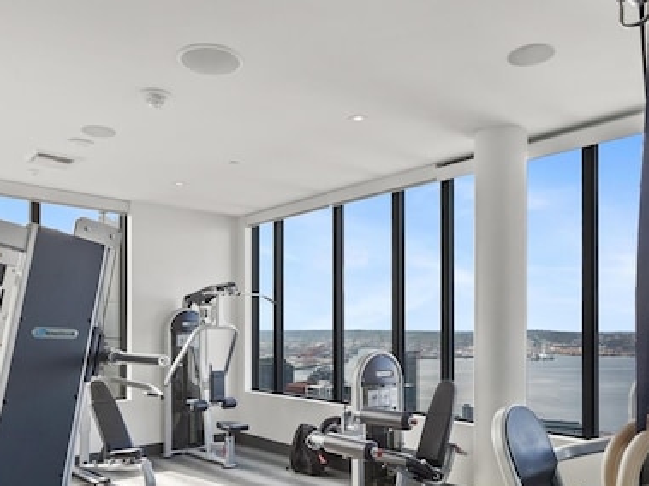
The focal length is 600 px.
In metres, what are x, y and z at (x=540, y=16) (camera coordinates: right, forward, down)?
(0.96, 2.82, -1.00)

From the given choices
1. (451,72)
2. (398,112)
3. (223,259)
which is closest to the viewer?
(451,72)

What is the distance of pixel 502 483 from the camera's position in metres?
4.06

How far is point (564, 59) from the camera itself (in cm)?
326

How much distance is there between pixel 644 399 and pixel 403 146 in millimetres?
3921

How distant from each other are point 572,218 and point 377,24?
2489 millimetres

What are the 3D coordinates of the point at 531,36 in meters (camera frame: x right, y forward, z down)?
(0.99, 3.01, -0.97)

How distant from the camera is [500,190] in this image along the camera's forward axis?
4.24 m

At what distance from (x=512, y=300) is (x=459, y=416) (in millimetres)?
1399

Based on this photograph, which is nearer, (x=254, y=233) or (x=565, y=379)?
(x=565, y=379)

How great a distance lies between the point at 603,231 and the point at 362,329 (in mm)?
2557

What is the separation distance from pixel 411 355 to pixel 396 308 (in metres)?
0.46

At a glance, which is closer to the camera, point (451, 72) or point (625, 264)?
point (451, 72)

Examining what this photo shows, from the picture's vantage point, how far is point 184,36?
2961 mm

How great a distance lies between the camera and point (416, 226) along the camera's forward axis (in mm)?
5707

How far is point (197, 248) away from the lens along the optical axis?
23.5 ft

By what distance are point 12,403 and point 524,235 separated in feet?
11.0

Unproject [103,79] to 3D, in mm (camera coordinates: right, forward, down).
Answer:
(-1231, 3440, -900)

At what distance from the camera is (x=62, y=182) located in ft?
19.1

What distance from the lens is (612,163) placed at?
445 cm

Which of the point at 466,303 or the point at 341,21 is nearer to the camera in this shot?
the point at 341,21

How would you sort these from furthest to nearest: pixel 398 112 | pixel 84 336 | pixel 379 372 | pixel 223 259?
pixel 223 259 > pixel 379 372 > pixel 398 112 > pixel 84 336

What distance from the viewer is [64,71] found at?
3.32 metres
